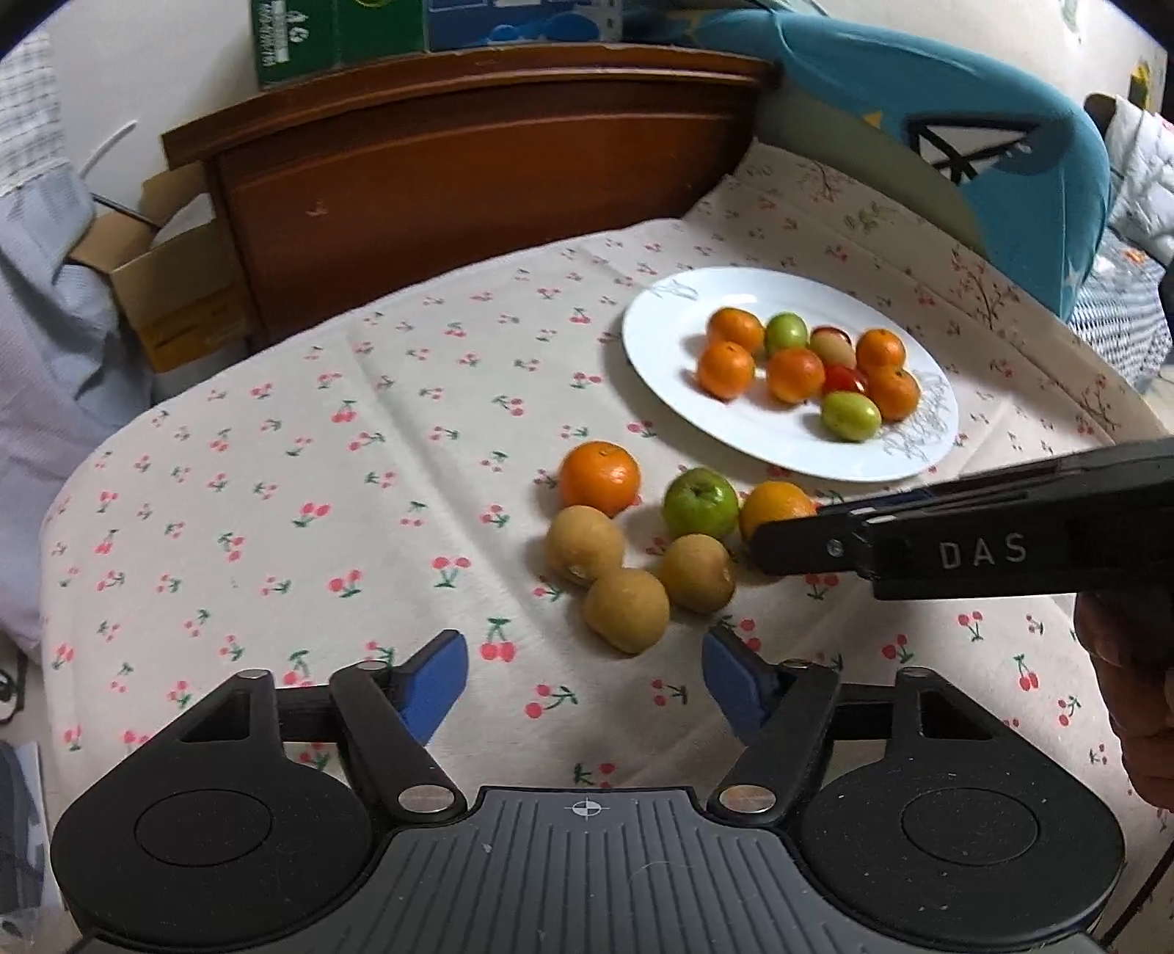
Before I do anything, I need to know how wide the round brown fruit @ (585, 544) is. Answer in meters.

Around 0.029 metres, I'd say.

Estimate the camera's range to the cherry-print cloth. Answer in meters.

That's 0.229 metres.

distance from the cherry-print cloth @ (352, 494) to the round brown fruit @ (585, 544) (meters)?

That's roughly 0.112 metres.

